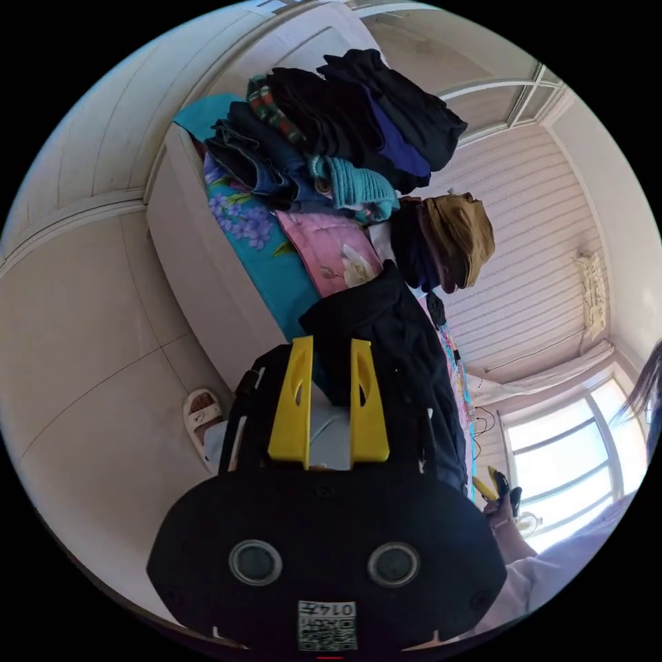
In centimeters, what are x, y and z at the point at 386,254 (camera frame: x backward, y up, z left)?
(-45.4, 20.9, -13.5)

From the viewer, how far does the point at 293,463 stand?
60mm

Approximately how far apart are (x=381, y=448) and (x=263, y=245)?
28.2 cm

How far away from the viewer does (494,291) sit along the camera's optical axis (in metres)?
1.577

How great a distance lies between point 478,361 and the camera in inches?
78.06

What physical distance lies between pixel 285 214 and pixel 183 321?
54.7 cm

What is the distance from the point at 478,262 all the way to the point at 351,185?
1.306 feet

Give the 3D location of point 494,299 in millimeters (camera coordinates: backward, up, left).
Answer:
(-1613, 406, -1714)

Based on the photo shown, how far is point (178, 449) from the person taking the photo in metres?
0.402

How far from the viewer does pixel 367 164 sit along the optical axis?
19.0 cm

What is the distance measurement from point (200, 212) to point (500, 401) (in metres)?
2.980

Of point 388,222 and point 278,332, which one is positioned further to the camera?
point 388,222

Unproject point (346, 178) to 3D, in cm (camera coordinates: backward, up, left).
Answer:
(-20.9, 21.5, -1.8)

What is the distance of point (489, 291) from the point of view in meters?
1.608

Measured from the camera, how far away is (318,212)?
0.291 meters

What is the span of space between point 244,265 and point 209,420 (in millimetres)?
464

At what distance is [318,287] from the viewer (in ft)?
0.863

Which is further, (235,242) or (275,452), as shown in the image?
(235,242)

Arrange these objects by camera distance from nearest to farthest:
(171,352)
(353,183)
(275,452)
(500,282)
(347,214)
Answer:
(275,452) → (353,183) → (347,214) → (171,352) → (500,282)

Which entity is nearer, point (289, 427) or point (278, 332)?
point (289, 427)

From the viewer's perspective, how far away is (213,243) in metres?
0.255

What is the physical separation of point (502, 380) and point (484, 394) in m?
0.357

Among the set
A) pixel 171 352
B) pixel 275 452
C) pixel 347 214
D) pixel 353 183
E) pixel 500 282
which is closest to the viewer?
pixel 275 452
